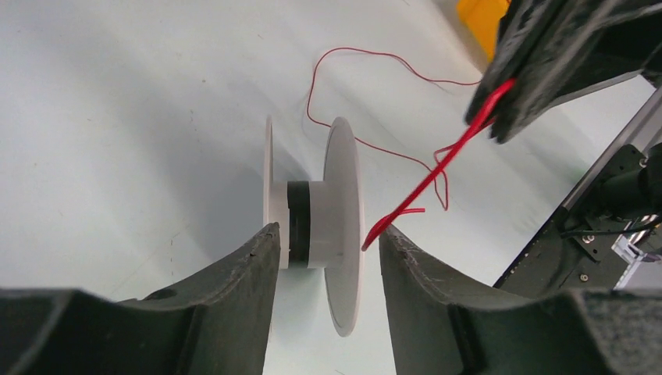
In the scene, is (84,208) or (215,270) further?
(84,208)

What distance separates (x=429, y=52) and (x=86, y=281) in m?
0.548

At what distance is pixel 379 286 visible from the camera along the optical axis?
1.354 feet

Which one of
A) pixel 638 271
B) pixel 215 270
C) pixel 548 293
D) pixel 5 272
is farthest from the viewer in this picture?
pixel 638 271

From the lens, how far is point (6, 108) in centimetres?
40.4

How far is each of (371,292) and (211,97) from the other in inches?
12.89

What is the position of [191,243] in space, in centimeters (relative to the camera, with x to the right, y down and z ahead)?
(-16.7, 6.5, 39.4)

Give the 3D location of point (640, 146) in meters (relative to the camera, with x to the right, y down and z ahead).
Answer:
(0.490, -0.066, 0.531)

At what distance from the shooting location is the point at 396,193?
449 millimetres

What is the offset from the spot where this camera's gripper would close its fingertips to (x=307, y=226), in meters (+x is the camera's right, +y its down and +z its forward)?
(-0.020, 0.014, 0.135)

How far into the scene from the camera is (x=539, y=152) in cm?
50.0

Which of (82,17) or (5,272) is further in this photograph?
(82,17)

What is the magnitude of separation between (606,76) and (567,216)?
0.437 metres

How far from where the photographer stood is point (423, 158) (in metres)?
0.469

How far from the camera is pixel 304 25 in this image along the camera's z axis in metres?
0.498

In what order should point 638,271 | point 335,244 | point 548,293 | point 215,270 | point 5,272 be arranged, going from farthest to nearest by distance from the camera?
point 638,271, point 548,293, point 5,272, point 335,244, point 215,270

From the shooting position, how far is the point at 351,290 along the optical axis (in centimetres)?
25.6

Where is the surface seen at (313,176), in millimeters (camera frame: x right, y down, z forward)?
(-26, -14, 438)

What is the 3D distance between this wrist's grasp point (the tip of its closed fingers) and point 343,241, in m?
0.135

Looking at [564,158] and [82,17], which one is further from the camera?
[564,158]

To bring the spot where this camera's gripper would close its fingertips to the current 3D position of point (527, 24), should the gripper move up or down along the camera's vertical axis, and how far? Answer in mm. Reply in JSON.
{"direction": "up", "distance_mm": 61}

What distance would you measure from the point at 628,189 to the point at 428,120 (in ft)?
0.904

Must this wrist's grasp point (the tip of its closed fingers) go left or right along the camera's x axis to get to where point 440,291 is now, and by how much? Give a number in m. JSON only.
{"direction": "right", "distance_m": 0.026}

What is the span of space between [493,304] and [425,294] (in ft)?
0.052

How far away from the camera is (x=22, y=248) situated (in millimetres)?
366

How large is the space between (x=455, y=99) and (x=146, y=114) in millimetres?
432

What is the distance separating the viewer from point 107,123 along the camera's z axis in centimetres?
41.7
